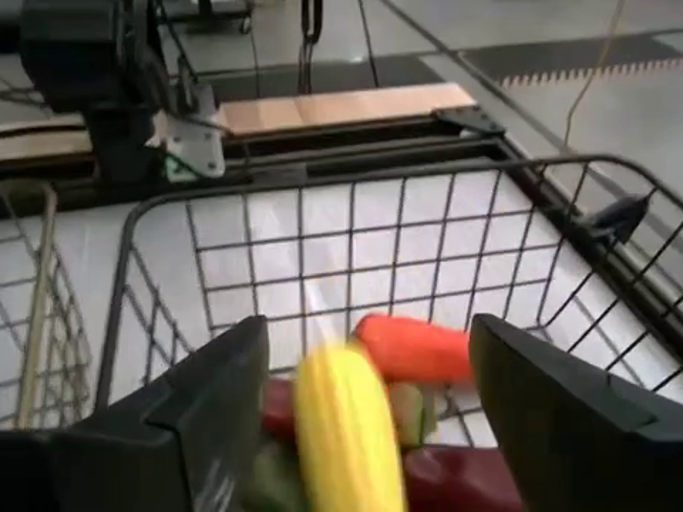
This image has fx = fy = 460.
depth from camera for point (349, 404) roughly 0.211 m
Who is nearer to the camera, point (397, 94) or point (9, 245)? point (9, 245)
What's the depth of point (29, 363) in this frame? roughly 0.162 m
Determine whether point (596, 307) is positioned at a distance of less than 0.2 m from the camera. nope
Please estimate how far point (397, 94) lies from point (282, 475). roughly 0.458 m
